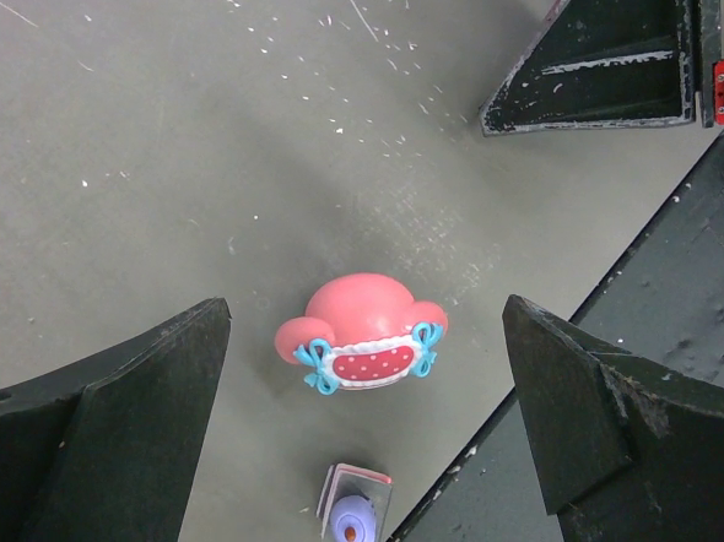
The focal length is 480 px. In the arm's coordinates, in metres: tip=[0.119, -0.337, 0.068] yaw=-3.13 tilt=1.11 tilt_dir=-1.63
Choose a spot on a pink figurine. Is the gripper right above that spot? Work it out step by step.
Pink figurine: at (363, 334)
Where the gripper would land: (362, 311)
Gap right in the picture ≈ 0.000 m
Gap up in the picture ≈ -0.007 m
Picture right, in the arm's axes = (cos(yaw), sin(yaw)) = (cos(-3.13), sin(-3.13)) = (-1.000, -0.012)
Picture up, in the arm's axes = (-sin(yaw), cos(yaw)) = (0.012, -1.000)
Move = gap right × picture right + gap up × picture up = 0.000 × (-1.000, -0.012) + (-0.007) × (0.012, -1.000) = (0.000, 0.007) m
Goal = tip + move = (0.119, -0.337) + (0.000, 0.007) = (0.119, -0.330) m
Distance to move = √(0.000² + 0.007²) = 0.007 m
Lined up (within 0.02 m)? 0.007 < 0.02, so yes
